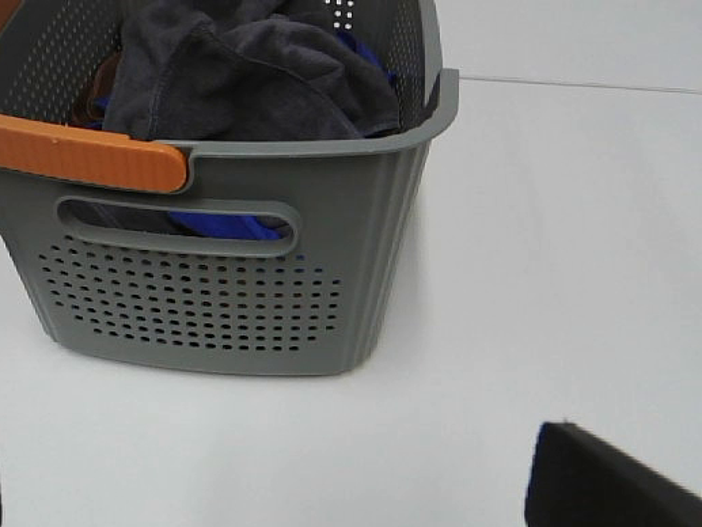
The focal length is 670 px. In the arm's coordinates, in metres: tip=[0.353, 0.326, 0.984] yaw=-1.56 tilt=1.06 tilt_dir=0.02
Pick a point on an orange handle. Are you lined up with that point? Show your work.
Orange handle: pixel (38, 129)
Spot straight below the gripper: below the picture
Gap right in the picture ≈ -0.099 m
Gap up in the picture ≈ 0.193 m
Picture right, in the arm's axes = (cos(yaw), sin(yaw)) = (cos(-1.56), sin(-1.56)) = (0.011, -1.000)
Picture up, in the arm's axes = (-sin(yaw), cos(yaw)) = (1.000, 0.011)
Move = gap right * picture right + gap up * picture up = -0.099 * (0.011, -1.000) + 0.193 * (1.000, 0.011) = (0.192, 0.101) m
New position = tip + move = (0.353, 0.326) + (0.192, 0.101) = (0.545, 0.427) m
Distance to move = sqrt(0.192^2 + 0.101^2) = 0.217 m
Lined up (within 0.02 m)? 0.217 >= 0.02, so no
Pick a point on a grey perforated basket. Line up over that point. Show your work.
Grey perforated basket: pixel (228, 300)
Spot straight below the gripper: below the picture
Gap right in the picture ≈ -0.020 m
Gap up in the picture ≈ 0.185 m
Picture right, in the arm's axes = (cos(yaw), sin(yaw)) = (cos(-1.56), sin(-1.56)) = (0.011, -1.000)
Picture up, in the arm's axes = (-sin(yaw), cos(yaw)) = (1.000, 0.011)
Move = gap right * picture right + gap up * picture up = -0.020 * (0.011, -1.000) + 0.185 * (1.000, 0.011) = (0.185, 0.022) m
New position = tip + move = (0.353, 0.326) + (0.185, 0.022) = (0.538, 0.348) m
Distance to move = sqrt(0.185^2 + 0.022^2) = 0.186 m
Already lined up (within 0.02 m)? 0.186 >= 0.02, so no
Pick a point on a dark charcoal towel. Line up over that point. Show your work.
Dark charcoal towel: pixel (242, 75)
Spot straight below the gripper: below the picture
Gap right in the picture ≈ -0.015 m
Gap up in the picture ≈ 0.347 m
Picture right, in the arm's axes = (cos(yaw), sin(yaw)) = (cos(-1.56), sin(-1.56)) = (0.011, -1.000)
Picture up, in the arm's axes = (-sin(yaw), cos(yaw)) = (1.000, 0.011)
Move = gap right * picture right + gap up * picture up = -0.015 * (0.011, -1.000) + 0.347 * (1.000, 0.011) = (0.347, 0.019) m
New position = tip + move = (0.353, 0.326) + (0.347, 0.019) = (0.700, 0.345) m
Distance to move = sqrt(0.347^2 + 0.019^2) = 0.348 m
Already lined up (within 0.02 m)? 0.348 >= 0.02, so no
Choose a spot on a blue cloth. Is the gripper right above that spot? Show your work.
Blue cloth: pixel (228, 224)
Spot straight below the gripper: below the picture
Gap right in the picture ≈ -0.024 m
Gap up in the picture ≈ 0.272 m
Picture right, in the arm's axes = (cos(yaw), sin(yaw)) = (cos(-1.56), sin(-1.56)) = (0.011, -1.000)
Picture up, in the arm's axes = (-sin(yaw), cos(yaw)) = (1.000, 0.011)
Move = gap right * picture right + gap up * picture up = -0.024 * (0.011, -1.000) + 0.272 * (1.000, 0.011) = (0.272, 0.027) m
New position = tip + move = (0.353, 0.326) + (0.272, 0.027) = (0.625, 0.353) m
Distance to move = sqrt(0.272^2 + 0.027^2) = 0.273 m
Lined up (within 0.02 m)? 0.273 >= 0.02, so no
